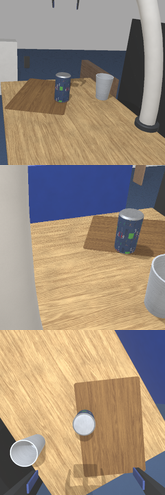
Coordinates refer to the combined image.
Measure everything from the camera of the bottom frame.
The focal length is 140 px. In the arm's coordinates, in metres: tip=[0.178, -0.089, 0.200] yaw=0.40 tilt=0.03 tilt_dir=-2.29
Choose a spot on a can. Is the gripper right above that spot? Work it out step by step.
Can: pixel (84, 422)
Spot straight below the gripper: (87, 422)
Offset right in the picture ~ -0.010 m
Offset up in the picture ~ -0.001 m
Picture right, in the arm's axes = (cos(yaw), sin(yaw)) = (cos(0.40), sin(0.40)) = (0.921, 0.389)
Picture up, in the arm's axes = (-sin(yaw), cos(yaw)) = (-0.389, 0.921)
Move = offset right * picture right + offset up * picture up = -0.010 * (0.921, 0.389) + (-0.001) * (-0.389, 0.921) = (-0.009, -0.005) m
New position = tip + move = (0.178, -0.089) + (-0.009, -0.005) = (0.169, -0.094) m
Length of the move = sqrt((-0.009)**2 + (-0.005)**2) = 0.010 m
Lined up (within 0.02 m)? 0.010 < 0.02, so yes
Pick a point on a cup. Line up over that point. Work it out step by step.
Cup: pixel (27, 450)
Spot straight below the gripper: (87, 422)
Offset right in the picture ~ -0.215 m
Offset up in the picture ~ -0.110 m
Picture right, in the arm's axes = (cos(yaw), sin(yaw)) = (cos(0.40), sin(0.40)) = (0.921, 0.389)
Picture up, in the arm's axes = (-sin(yaw), cos(yaw)) = (-0.389, 0.921)
Move = offset right * picture right + offset up * picture up = -0.215 * (0.921, 0.389) + (-0.110) * (-0.389, 0.921) = (-0.155, -0.185) m
New position = tip + move = (0.178, -0.089) + (-0.155, -0.185) = (0.023, -0.274) m
Length of the move = sqrt((-0.155)**2 + (-0.185)**2) = 0.241 m
Lined up already (within 0.02 m)? 0.241 >= 0.02, so no
